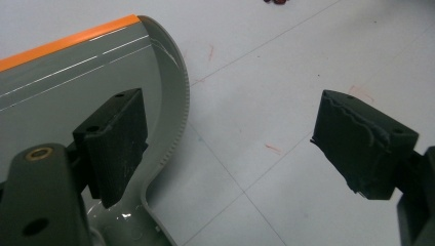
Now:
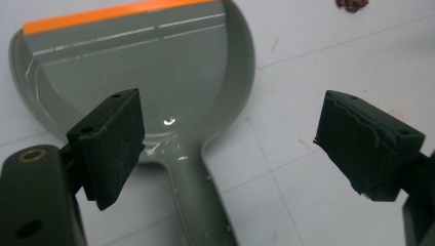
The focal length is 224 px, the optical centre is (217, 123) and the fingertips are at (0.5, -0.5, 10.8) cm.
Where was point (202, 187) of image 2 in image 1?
[155, 242]
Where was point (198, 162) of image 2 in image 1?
[143, 213]
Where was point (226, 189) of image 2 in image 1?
[194, 231]
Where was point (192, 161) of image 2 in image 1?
[136, 215]
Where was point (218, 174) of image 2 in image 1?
[179, 217]
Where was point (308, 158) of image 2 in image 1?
[282, 163]
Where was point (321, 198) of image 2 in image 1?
[311, 206]
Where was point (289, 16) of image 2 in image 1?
[219, 21]
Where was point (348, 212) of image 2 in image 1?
[345, 215]
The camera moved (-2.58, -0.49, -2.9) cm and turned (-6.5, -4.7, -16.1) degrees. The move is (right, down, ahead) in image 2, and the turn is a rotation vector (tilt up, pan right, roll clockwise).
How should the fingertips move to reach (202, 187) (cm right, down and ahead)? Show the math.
In image 1: (155, 242)
Lens distortion: small
Without the rotation = (155, 242) rotated by (6.5, 4.7, 16.1) degrees = (152, 192)
Parallax in x = 152 - 202 = -50 px
Pixels from centre = 152 - 217 = -65 px
Depth = (focal length · move right - pixels from centre · move ahead) / parallax = (224 · (-2.58) - (-65) · (-2.9)) / (-50) = (-577.92 - 188.5) / (-50) = -766.42 / (-50) = 15.3 cm
Right of the camera = (x - centre x) · depth / focal length = (202 - 217) · 15.3 / 224 = -1.0 cm
Down from the camera = (y - centre y) · depth / focal length = (187 - 123) · 15.3 / 224 = 4.4 cm
Offset = (right, down, depth) - fingertips = (-1.0, 4.4, 15.3) - (0.5, -0.5, 10.8) = (-1.5, 4.9, 4.5) cm
Would closing now pinch that exact spot? no
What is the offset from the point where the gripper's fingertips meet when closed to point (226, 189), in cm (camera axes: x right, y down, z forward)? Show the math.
In image 1: (194, 231)
Lens distortion: small
Without the rotation = (194, 231) rotated by (6.5, 4.7, 16.1) degrees = (189, 193)
Parallax in x = 189 - 226 = -37 px
Pixels from centre = 189 - 217 = -28 px
Depth = (focal length · move right - pixels from centre · move ahead) / parallax = (224 · (-2.58) - (-28) · (-2.9)) / (-37) = (-577.92 - 81.2) / (-37) = -659.12 / (-37) = 17.8 cm
Right of the camera = (x - centre x) · depth / focal length = (226 - 217) · 17.8 / 224 = 0.7 cm
Down from the camera = (y - centre y) · depth / focal length = (189 - 123) · 17.8 / 224 = 5.2 cm
Offset = (right, down, depth) - fingertips = (0.7, 5.2, 17.8) - (0.5, -0.5, 10.8) = (0.2, 5.7, 7.0) cm
Would closing now pinch that exact spot? no
